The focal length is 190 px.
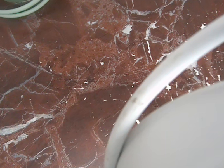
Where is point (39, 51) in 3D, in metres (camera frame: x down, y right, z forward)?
(-0.051, -0.122, 0.316)

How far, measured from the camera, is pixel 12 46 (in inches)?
12.20

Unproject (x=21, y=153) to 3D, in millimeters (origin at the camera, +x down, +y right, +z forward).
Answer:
(98, -137, 287)

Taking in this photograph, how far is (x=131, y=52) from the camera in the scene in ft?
1.12

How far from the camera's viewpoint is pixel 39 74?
1.017 feet

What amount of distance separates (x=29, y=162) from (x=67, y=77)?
13.5 cm

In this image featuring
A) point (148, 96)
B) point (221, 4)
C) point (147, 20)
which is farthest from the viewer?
point (221, 4)

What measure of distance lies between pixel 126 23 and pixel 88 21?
0.07 meters

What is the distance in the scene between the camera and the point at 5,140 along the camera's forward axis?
286 millimetres

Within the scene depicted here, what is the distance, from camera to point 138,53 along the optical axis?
344 mm

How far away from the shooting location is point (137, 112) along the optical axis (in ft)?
0.24

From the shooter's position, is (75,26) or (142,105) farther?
(75,26)

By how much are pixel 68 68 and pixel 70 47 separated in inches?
1.34

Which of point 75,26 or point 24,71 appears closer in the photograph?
point 24,71

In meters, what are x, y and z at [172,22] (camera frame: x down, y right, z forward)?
(-0.112, 0.118, 0.366)

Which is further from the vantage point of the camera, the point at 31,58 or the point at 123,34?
the point at 123,34

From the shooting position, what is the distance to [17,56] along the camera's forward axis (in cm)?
30.9

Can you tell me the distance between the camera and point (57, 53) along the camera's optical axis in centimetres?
32.0

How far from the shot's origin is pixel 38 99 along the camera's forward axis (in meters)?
0.30

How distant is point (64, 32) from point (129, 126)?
284mm

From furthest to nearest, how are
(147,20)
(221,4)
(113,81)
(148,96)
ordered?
(221,4) → (147,20) → (113,81) → (148,96)

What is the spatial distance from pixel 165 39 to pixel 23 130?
28.7 centimetres
